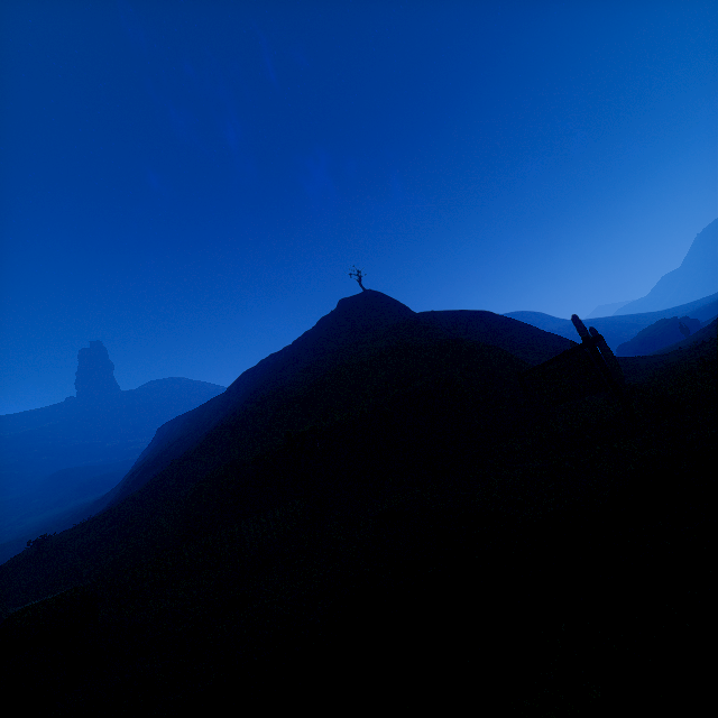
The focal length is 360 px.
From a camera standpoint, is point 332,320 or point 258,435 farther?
point 332,320

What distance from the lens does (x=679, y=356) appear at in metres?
24.8

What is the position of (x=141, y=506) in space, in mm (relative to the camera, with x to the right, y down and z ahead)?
(-14975, 10177, 24766)

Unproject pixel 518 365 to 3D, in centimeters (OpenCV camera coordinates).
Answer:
(781, 30, 1755)

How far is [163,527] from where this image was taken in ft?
55.6

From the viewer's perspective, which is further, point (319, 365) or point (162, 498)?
point (319, 365)

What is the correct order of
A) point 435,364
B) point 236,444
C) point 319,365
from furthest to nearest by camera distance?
point 319,365, point 236,444, point 435,364

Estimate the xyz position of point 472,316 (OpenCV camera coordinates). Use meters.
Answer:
(11.83, -4.37, 37.28)

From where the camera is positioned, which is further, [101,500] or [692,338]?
[101,500]

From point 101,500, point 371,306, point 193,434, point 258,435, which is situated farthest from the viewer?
point 101,500

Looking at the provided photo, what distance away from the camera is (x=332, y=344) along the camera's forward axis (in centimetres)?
3897

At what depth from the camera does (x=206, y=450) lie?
2722 cm

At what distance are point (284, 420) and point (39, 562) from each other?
53.4 feet

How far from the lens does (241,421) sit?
26.5 meters

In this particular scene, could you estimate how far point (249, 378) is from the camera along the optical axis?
172ft

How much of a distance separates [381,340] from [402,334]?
1631mm

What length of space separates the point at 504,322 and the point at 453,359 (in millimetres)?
20908

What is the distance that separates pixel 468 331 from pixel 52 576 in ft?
115

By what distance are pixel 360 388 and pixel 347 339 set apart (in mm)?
19174

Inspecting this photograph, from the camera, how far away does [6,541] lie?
211 feet

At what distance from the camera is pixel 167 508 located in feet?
69.9

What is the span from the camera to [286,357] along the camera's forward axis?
44.7 metres

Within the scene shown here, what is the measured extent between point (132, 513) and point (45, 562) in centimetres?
470
